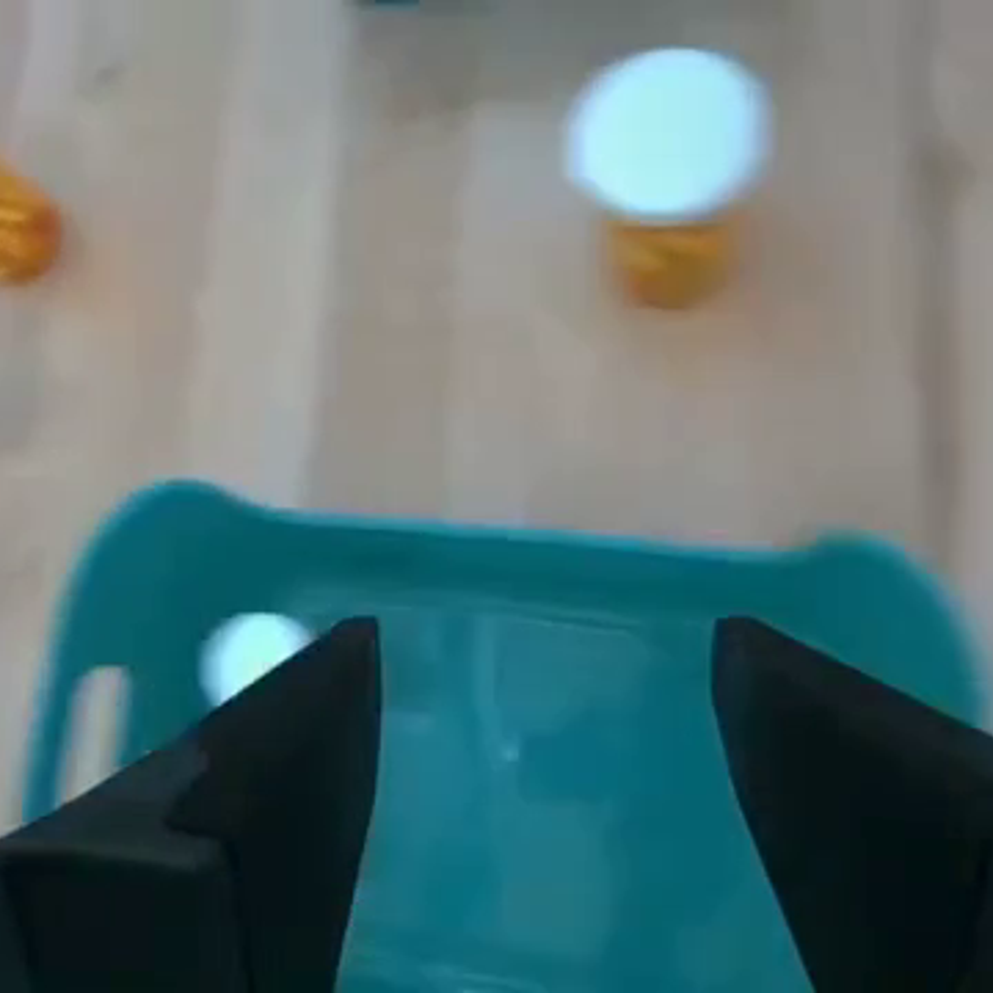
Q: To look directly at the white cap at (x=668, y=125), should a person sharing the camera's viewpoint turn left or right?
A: Right.
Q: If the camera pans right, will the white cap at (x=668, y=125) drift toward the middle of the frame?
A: Yes.
